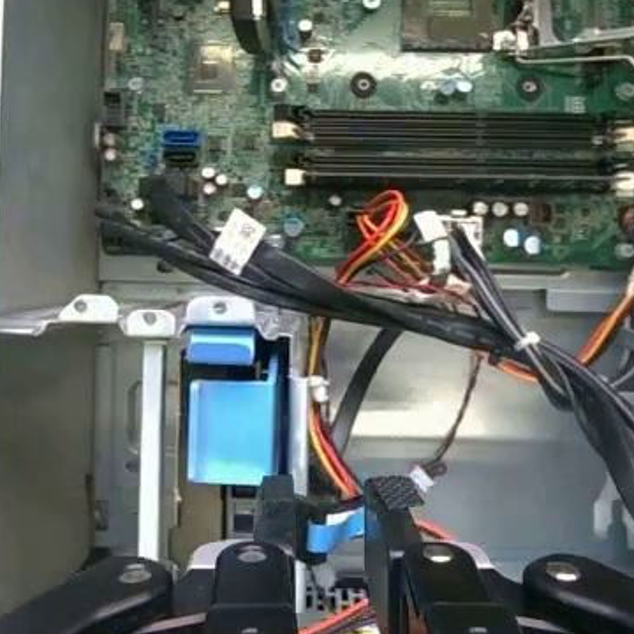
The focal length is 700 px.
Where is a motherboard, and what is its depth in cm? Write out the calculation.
Pixel: (365, 4)
Edge pixels: (108, 28), (631, 40)
Apparent size = sqrt((631 - 108)^2 + (40 - 28)^2) = 523 px
Actual size ≈ 23.2 cm
Distance = focal length * actual size / apparent size = 700 * 23.2 / 523 = 31.1 cm
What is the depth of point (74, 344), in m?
0.30
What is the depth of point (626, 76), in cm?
31.4
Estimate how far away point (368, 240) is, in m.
0.25
